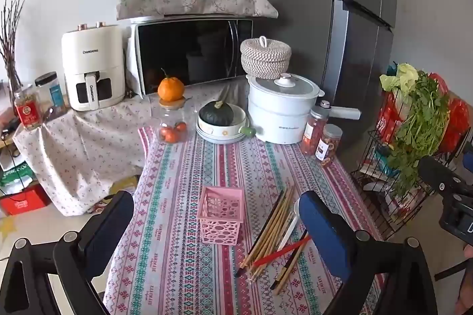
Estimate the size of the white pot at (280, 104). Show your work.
Actual size: about 22.7 cm
Opposite edges: (285, 73), (288, 144)
Apparent size = sqrt((288 - 285)^2 + (144 - 73)^2) = 71 px
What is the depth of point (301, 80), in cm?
66.6
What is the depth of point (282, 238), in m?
0.38
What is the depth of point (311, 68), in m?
0.78
